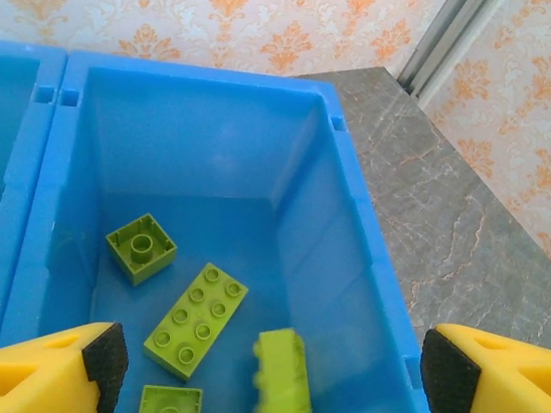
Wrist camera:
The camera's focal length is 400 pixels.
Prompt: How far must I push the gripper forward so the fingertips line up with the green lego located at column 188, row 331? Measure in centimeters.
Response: Approx. 10.0 cm

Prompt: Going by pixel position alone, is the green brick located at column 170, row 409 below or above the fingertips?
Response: Below

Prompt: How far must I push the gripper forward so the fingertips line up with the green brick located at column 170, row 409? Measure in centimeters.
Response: Approx. 6.7 cm

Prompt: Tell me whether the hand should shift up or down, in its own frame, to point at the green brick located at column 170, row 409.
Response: Down

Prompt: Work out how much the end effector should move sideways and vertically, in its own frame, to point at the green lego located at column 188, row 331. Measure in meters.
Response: Left: 0.049 m, then down: 0.096 m

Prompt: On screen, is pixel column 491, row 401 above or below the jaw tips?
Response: Below

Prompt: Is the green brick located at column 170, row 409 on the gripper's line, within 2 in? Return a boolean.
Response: False

